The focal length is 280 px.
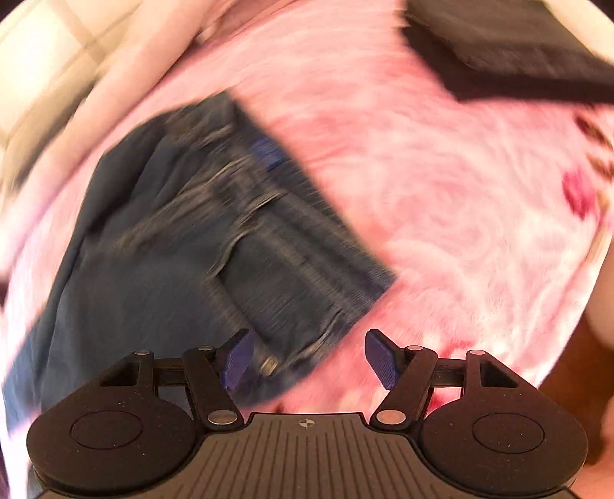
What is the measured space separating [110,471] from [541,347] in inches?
9.01

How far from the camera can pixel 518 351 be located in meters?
0.144

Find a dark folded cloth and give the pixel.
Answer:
(510,50)

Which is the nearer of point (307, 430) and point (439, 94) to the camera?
point (307, 430)

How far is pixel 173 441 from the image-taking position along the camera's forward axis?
0.158ft

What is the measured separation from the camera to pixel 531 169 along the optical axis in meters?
0.177

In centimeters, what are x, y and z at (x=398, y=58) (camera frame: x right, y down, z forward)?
(12.9, -27.5, 28.4)

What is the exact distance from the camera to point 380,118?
0.819 ft

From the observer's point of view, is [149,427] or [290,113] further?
[290,113]

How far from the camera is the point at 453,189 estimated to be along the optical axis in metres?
0.198

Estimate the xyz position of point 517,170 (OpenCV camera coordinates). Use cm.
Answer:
(18.6, -8.5, 18.3)

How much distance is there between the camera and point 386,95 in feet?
0.857

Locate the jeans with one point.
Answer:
(215, 238)

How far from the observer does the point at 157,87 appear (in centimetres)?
48.1

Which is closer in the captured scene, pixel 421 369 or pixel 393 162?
pixel 421 369

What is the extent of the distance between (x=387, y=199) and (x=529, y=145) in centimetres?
15.9

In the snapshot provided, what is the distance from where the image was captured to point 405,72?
269 mm

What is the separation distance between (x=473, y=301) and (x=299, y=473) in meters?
0.169

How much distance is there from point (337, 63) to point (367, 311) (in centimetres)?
33.7
